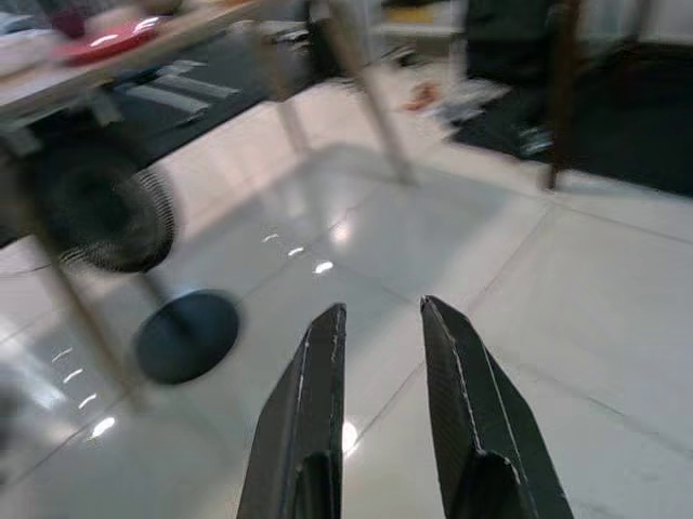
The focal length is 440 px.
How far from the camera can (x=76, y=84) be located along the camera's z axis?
29.57 inches

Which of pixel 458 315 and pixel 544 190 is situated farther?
pixel 544 190

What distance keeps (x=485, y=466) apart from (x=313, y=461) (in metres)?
0.026

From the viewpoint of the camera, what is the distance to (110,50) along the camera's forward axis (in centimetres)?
78.2

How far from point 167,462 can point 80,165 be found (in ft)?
2.084

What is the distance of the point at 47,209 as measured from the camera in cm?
82.5

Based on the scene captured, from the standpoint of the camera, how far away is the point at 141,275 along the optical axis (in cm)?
96.2

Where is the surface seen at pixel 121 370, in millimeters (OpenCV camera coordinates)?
(-529, 261, 1013)

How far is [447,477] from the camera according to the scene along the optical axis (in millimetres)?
75

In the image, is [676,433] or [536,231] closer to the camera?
[676,433]

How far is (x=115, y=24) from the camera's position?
894mm

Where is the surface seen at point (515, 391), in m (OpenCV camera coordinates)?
(0.030, 0.024, 0.078)

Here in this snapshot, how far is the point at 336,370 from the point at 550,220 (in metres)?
1.260

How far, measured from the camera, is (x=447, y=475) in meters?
0.075

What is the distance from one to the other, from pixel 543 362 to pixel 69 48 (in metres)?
1.131

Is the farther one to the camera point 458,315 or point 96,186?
point 96,186

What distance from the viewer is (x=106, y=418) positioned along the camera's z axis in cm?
105.2
